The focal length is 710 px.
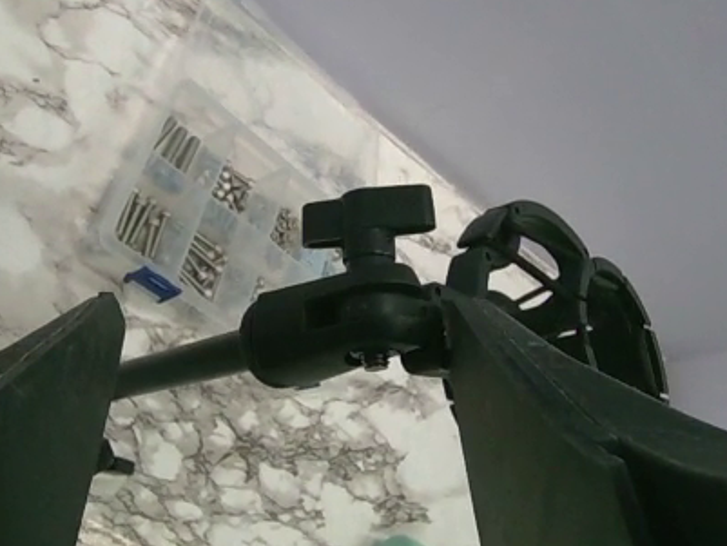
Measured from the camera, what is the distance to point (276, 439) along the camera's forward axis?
1.588 ft

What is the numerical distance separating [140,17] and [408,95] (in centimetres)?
26.0

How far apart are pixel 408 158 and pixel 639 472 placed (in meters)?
0.640

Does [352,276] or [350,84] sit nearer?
[352,276]

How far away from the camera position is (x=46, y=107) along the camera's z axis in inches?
15.96

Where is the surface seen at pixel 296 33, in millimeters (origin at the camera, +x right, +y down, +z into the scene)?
(-57, -203, 587)

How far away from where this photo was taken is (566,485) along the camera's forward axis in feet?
0.285

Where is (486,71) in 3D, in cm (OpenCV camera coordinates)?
(10.6, -17.3, 60.8)

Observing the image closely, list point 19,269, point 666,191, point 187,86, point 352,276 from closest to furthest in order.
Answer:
1. point 352,276
2. point 19,269
3. point 187,86
4. point 666,191

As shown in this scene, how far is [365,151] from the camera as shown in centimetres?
64.3

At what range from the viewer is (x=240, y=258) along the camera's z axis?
0.484m

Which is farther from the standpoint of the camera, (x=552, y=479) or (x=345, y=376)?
(x=345, y=376)

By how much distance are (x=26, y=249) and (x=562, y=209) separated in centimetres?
57.6

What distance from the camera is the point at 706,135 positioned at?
25.70 inches

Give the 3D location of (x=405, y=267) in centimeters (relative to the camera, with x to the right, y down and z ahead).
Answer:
(0.8, -0.1, 14.2)

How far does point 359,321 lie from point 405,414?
47.3 centimetres

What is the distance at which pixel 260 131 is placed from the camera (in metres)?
0.543

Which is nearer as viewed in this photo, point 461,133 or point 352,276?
point 352,276

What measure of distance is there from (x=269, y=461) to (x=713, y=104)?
473mm

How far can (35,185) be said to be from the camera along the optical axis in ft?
1.278

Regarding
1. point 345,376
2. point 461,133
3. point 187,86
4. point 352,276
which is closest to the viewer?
point 352,276

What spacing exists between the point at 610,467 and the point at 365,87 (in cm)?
59.5

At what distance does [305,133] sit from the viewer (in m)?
0.582
